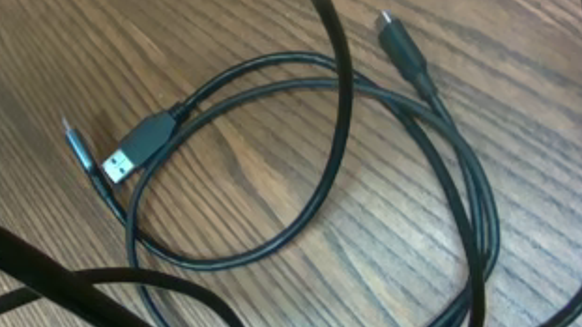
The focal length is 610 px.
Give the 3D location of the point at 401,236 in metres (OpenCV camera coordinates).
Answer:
(0.042, 0.029, 0.255)

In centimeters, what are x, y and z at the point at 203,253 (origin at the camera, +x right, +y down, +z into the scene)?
(-3.9, 4.0, 26.7)

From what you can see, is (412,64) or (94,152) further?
(94,152)

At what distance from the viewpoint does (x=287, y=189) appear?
0.268 metres

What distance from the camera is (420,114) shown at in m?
0.263

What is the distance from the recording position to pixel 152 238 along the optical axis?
0.273 meters

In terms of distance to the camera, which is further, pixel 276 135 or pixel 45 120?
pixel 45 120

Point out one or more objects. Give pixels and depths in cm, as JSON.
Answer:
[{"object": "USB plug", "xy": [126, 167], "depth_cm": 28.0}]

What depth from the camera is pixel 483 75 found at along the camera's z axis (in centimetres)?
26.6

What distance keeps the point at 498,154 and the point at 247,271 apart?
0.363 ft

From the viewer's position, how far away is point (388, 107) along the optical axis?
269 mm

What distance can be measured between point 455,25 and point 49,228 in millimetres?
208

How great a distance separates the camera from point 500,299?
24.2 centimetres

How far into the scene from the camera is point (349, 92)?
0.272 metres

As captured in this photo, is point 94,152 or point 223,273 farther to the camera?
point 94,152

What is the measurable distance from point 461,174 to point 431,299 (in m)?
0.051

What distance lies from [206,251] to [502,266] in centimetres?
11.7

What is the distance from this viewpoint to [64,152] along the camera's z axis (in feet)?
0.966
